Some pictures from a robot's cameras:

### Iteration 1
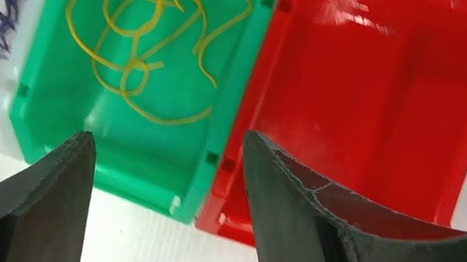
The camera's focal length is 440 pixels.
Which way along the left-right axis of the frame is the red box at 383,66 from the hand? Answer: right

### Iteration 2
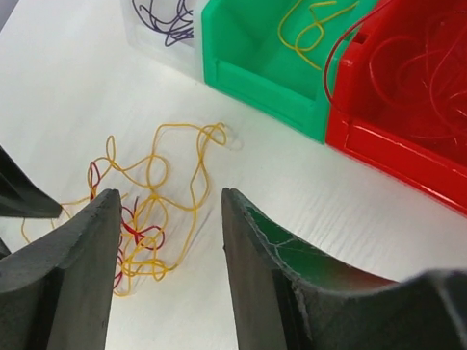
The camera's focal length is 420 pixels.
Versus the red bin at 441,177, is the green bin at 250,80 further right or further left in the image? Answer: left
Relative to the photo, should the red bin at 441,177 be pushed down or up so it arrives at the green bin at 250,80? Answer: up
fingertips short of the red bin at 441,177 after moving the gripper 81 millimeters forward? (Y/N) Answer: N
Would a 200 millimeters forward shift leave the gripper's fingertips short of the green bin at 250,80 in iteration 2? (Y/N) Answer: N
